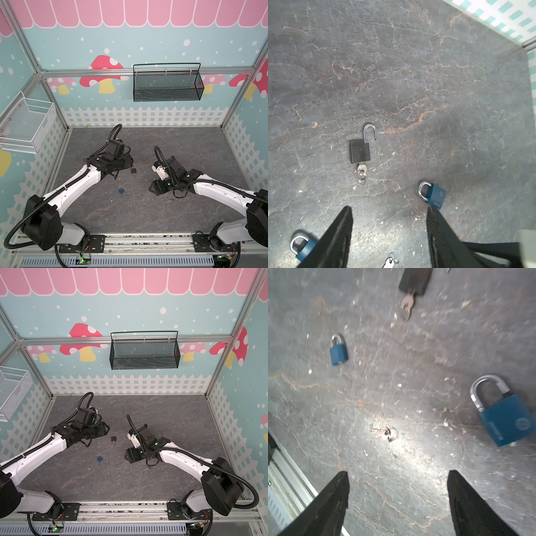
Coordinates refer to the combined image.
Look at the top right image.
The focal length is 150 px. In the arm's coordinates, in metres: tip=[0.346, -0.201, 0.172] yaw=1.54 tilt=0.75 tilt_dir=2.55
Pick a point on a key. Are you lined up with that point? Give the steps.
Key: at (361, 171)
Where the gripper would land, going straight down: (341, 178)
Error right in the picture: about 0.031 m
Error up in the picture: about 0.010 m
Picture right, in the arm's axes = (cos(yaw), sin(yaw)) = (cos(1.54), sin(1.54)) = (0.031, 1.000)
Picture up, in the arm's axes = (-sin(yaw), cos(yaw)) = (-1.000, 0.031)
Move = error right * picture right + error up * picture up = 0.031 * (0.031, 1.000) + 0.010 * (-1.000, 0.031) = (-0.009, 0.031) m
New position = tip + move = (0.346, -0.201) + (-0.009, 0.031) = (0.337, -0.170) m
Distance to move = sqrt((-0.009)^2 + 0.031^2) = 0.032 m
Lined up (within 0.02 m)? 0.032 >= 0.02, so no
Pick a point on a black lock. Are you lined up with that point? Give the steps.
Black lock: at (359, 152)
Where the gripper would land, going straight down: (341, 178)
Error right in the picture: about 0.024 m
Error up in the picture: about 0.040 m
Picture right, in the arm's axes = (cos(yaw), sin(yaw)) = (cos(1.54), sin(1.54)) = (0.031, 1.000)
Picture up, in the arm's axes = (-sin(yaw), cos(yaw)) = (-1.000, 0.031)
Move = error right * picture right + error up * picture up = 0.024 * (0.031, 1.000) + 0.040 * (-1.000, 0.031) = (-0.039, 0.025) m
New position = tip + move = (0.346, -0.201) + (-0.039, 0.025) = (0.307, -0.176) m
Distance to move = sqrt((-0.039)^2 + 0.025^2) = 0.046 m
Lined up (within 0.02 m)? 0.046 >= 0.02, so no
